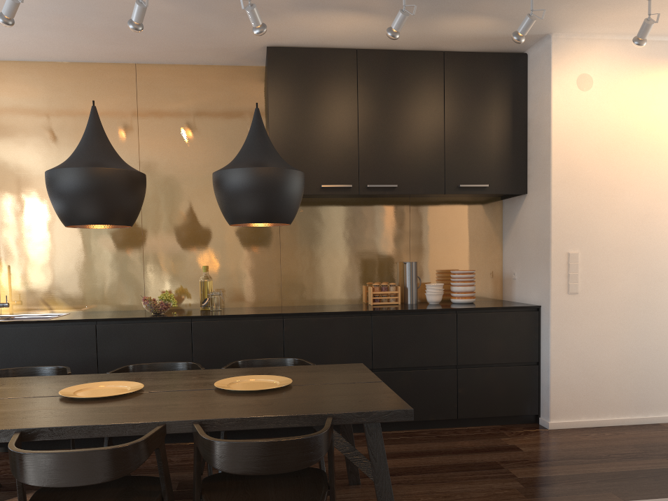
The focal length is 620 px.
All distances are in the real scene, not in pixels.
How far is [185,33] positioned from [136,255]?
168 cm

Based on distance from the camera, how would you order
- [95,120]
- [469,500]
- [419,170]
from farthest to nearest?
[419,170] > [469,500] > [95,120]

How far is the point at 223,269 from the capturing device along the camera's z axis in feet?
16.2

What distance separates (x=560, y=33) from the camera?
4434 mm

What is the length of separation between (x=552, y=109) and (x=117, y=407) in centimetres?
351

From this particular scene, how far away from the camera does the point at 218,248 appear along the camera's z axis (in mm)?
4943

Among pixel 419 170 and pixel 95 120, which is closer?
pixel 95 120

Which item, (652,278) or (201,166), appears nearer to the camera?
(652,278)

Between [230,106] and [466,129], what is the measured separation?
6.03ft

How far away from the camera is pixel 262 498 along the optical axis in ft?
7.07

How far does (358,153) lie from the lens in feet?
15.2

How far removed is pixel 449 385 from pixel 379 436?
222 cm

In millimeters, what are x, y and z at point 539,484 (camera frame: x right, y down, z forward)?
(1126, 1280, 3294)

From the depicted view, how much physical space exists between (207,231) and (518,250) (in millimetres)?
2473

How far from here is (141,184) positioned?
2.69 metres

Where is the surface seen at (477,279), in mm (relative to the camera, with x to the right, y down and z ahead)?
(1207, 247, 5220)

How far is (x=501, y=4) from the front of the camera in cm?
393

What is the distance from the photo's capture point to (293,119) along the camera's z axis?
4567mm

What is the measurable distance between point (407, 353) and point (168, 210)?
2.16 metres

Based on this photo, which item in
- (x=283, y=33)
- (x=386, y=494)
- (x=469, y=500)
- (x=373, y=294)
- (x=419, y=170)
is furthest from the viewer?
(x=373, y=294)

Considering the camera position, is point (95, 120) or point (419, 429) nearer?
point (95, 120)

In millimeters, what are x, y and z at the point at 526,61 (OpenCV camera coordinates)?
(1454, -1414, 4809)

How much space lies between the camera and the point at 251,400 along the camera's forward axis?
2493mm
